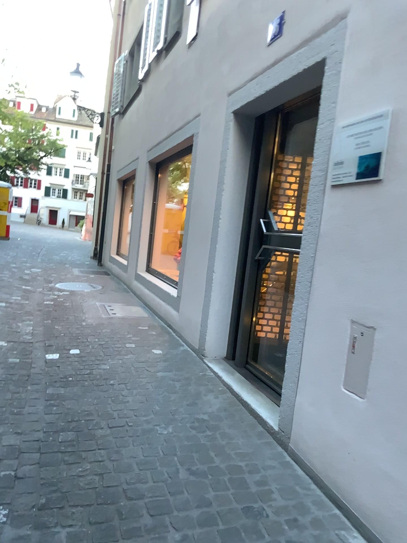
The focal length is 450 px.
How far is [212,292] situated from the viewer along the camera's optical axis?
12.6 feet

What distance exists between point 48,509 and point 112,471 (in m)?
0.35

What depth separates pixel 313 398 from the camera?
7.38ft

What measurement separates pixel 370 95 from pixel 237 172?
5.72 feet

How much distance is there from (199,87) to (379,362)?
364 cm

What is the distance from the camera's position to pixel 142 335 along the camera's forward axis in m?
4.38

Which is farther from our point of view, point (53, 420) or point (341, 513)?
point (53, 420)

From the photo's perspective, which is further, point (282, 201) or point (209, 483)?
point (282, 201)

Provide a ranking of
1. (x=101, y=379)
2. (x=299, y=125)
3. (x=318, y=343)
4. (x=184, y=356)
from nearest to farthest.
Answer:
(x=318, y=343), (x=101, y=379), (x=184, y=356), (x=299, y=125)

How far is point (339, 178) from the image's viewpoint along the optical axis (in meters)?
2.21

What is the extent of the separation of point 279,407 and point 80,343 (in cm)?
207

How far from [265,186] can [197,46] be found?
220 cm

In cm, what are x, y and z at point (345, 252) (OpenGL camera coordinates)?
(67, 6, -211)

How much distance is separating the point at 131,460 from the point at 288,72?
2.42m

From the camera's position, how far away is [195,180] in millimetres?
4484

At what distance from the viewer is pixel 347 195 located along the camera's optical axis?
214cm

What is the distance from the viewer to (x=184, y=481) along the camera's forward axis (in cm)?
204

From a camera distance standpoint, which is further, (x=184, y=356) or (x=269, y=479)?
(x=184, y=356)

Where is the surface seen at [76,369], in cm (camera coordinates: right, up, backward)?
(-93, -76, -331)

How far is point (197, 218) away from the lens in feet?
14.2

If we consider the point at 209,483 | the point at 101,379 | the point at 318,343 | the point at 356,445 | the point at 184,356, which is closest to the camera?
the point at 356,445

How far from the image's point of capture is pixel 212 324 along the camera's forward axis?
379 centimetres

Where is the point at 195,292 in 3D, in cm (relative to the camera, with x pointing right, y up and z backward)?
(-7, -25, -418)
